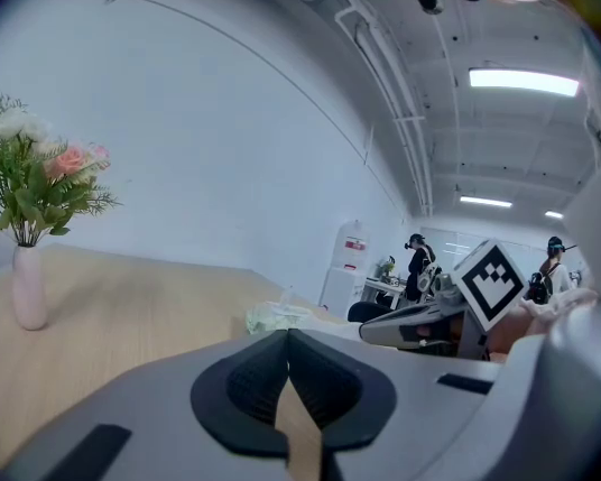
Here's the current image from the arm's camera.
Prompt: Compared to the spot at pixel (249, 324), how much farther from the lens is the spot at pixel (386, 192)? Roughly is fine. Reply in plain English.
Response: Roughly 219 cm farther from the camera.

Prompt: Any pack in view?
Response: yes

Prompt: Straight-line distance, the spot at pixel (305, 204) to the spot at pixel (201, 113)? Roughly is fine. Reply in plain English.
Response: Roughly 88 cm in a straight line.

